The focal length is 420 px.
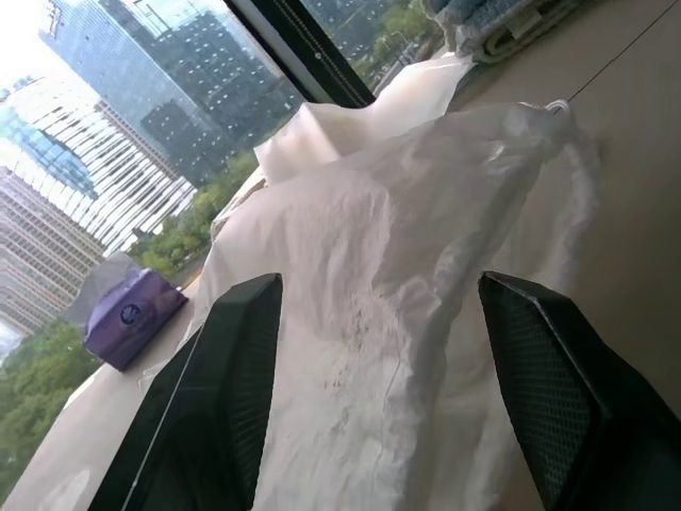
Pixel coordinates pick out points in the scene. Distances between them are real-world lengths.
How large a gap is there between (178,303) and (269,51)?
0.478m

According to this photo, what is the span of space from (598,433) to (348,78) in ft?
2.427

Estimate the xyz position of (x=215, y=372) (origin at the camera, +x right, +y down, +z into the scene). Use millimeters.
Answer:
(-19, 18, 63)

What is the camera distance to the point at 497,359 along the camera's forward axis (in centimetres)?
8.8

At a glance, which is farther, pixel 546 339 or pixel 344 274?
pixel 344 274

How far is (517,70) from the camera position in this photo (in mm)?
370

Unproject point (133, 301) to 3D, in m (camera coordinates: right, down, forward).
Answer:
(-0.261, 0.057, 0.522)

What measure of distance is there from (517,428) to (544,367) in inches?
0.74

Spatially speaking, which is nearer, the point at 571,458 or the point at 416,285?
the point at 571,458

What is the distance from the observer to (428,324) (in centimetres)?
8.9

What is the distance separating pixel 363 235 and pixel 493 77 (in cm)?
34.5

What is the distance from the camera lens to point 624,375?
0.062 m

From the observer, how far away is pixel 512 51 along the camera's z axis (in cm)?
39.2

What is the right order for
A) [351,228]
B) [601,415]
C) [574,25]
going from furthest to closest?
[574,25] > [351,228] > [601,415]

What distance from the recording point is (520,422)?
79mm

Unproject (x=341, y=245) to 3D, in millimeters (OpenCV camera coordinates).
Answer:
(0, -4, 150)

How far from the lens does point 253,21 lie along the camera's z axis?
0.688m

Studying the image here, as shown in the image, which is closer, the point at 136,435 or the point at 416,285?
the point at 136,435

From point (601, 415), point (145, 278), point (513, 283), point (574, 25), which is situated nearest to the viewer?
point (601, 415)

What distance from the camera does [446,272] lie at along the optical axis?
0.095 metres

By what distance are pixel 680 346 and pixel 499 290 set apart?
0.160 feet

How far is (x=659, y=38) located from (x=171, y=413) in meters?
0.324

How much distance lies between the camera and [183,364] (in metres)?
0.066
